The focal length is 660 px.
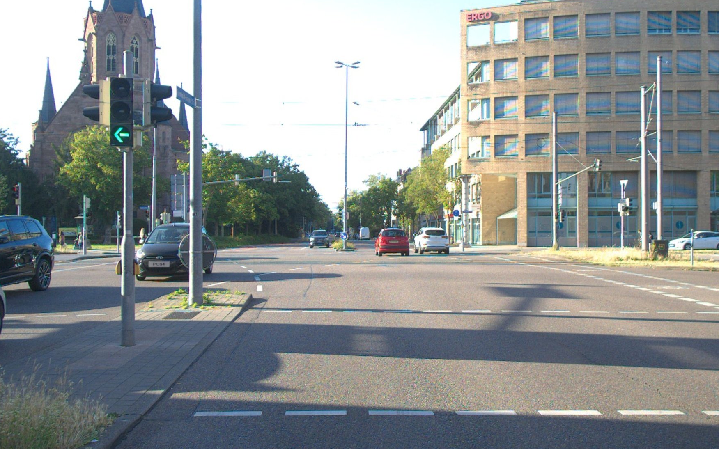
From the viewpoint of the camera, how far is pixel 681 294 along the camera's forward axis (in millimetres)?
14371

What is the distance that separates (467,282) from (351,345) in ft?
29.1

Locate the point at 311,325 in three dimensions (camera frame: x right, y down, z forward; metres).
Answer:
(-0.73, 1.44, 9.92)

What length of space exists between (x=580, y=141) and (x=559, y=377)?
59167mm

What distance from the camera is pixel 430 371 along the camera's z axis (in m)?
6.91

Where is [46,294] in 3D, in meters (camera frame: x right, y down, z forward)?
(-7.36, 1.56, 15.59)

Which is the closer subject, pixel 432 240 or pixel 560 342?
pixel 560 342

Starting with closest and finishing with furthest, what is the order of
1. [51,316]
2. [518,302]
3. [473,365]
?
[473,365]
[51,316]
[518,302]

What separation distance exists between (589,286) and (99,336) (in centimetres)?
1150

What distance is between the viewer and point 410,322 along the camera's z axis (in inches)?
404

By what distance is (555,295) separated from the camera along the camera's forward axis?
1398cm

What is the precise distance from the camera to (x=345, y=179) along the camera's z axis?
178 feet

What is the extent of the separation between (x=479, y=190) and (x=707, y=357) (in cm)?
6841

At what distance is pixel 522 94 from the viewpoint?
63437 millimetres

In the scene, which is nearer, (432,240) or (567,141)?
(432,240)

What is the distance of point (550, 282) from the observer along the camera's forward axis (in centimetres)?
1709

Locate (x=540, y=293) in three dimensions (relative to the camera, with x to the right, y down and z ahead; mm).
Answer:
(3963, 1429, 14505)

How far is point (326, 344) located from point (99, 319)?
4.56 m

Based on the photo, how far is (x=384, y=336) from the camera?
9103mm

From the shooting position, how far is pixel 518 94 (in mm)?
63558

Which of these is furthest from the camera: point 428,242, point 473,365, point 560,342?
point 428,242

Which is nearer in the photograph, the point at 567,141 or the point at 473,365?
the point at 473,365

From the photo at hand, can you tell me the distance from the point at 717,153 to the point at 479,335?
202ft
